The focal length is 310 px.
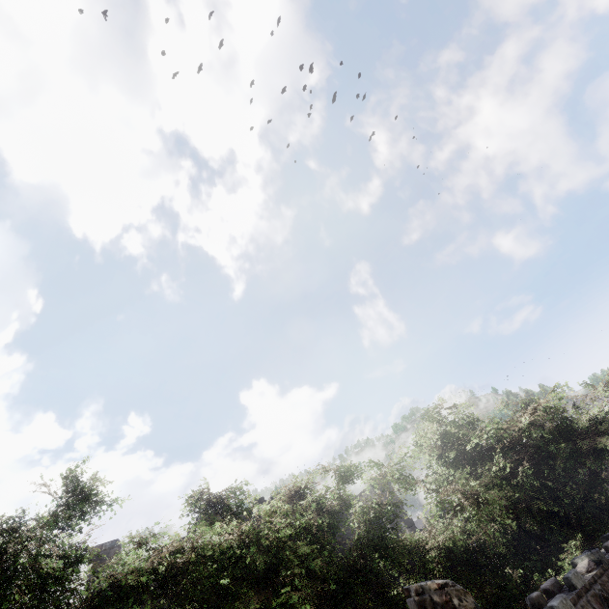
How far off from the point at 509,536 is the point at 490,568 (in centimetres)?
197

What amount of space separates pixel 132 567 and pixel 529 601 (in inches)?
363

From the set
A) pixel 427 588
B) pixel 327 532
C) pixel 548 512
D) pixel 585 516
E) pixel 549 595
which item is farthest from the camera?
pixel 548 512

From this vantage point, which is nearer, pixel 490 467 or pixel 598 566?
pixel 598 566

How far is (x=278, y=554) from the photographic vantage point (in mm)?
7691

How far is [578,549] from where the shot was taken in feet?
35.7

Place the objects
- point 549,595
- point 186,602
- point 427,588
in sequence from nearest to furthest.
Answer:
point 427,588 < point 186,602 < point 549,595

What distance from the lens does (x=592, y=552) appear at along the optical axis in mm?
8448

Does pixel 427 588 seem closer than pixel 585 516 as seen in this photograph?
Yes

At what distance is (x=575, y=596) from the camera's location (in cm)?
701

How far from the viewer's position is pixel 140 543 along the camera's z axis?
907 centimetres

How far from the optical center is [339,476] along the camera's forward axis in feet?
39.8

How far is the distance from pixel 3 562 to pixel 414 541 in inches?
532

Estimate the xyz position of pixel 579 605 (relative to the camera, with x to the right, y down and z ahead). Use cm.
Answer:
(625, 691, 689)

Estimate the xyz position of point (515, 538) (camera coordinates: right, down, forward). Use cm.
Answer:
(891, 997, 1282)

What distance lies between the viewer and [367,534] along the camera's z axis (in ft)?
30.3

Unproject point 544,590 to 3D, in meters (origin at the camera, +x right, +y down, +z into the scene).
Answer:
(6.00, 7.20, 7.57)

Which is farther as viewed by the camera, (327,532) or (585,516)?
(585,516)

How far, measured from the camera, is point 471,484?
11.4 meters

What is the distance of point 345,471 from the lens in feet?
39.4

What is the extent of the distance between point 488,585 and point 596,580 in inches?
184

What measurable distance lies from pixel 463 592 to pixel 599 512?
11.8 metres

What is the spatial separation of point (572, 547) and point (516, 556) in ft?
8.21
